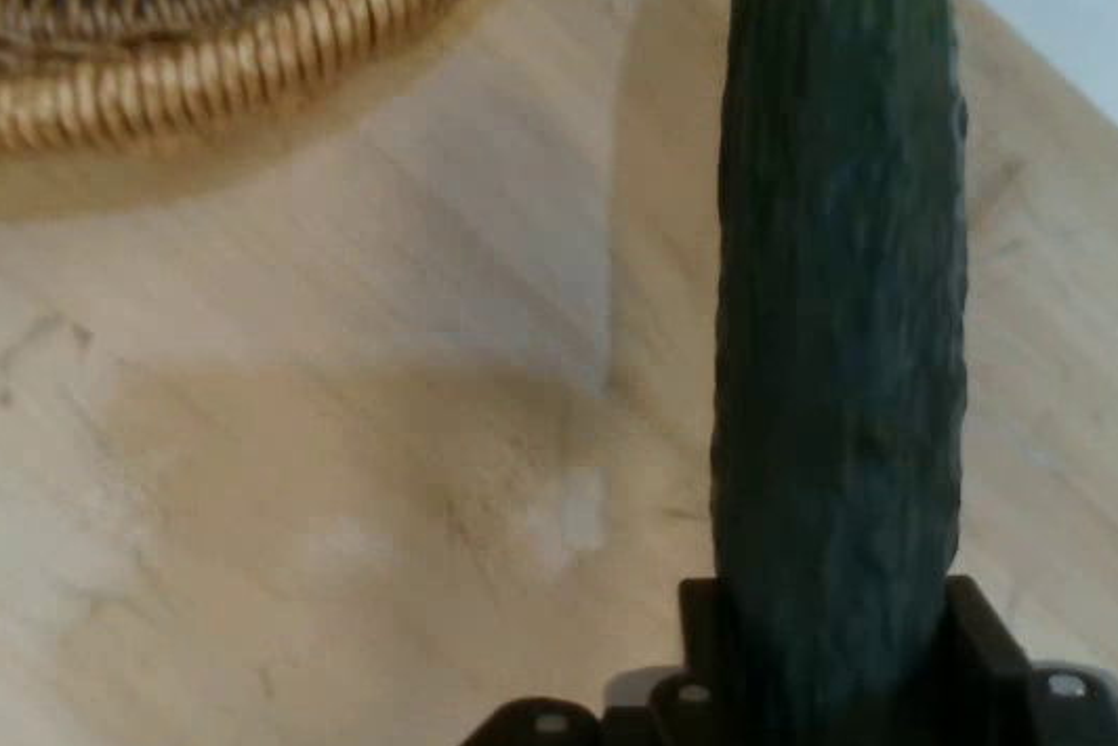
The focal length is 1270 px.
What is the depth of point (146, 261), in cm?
26.3
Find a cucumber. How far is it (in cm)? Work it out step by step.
Position in the image: (843, 122)
Edge pixels: (716, 384), (964, 390)
Size in pixels = √((964 − 716)² + (390 − 384)²) = 248 px
Physical size ≈ 3.1 cm
Depth = focal length × physical size / size in pixels = 1270 × 3.1 / 248 = 15.9 cm
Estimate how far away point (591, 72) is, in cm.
27.4
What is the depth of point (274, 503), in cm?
26.0
